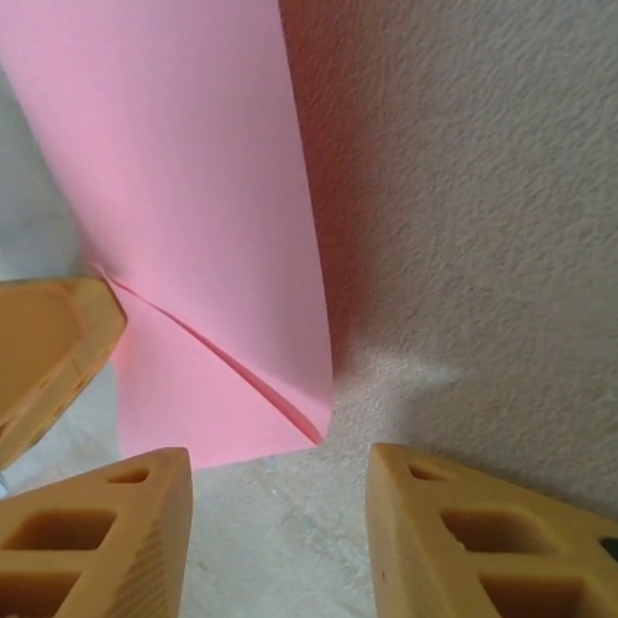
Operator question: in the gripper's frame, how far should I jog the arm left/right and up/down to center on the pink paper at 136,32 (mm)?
left by 25 / up by 64
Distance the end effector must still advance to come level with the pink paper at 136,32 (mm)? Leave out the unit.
37
